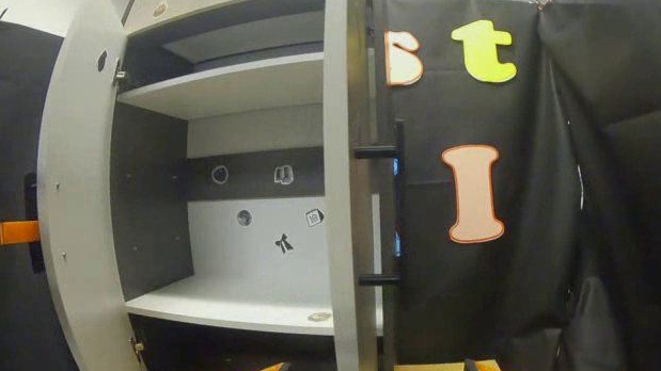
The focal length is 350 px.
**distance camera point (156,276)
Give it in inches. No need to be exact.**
Maybe 26 in.

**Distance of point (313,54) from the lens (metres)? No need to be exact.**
0.45 m.

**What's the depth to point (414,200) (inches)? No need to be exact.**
Around 37 in.

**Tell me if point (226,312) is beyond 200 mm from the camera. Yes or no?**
Yes.

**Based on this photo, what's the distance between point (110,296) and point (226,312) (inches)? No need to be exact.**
My estimate is 9 in.

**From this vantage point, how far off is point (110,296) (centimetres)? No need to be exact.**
Looks like 50 cm.

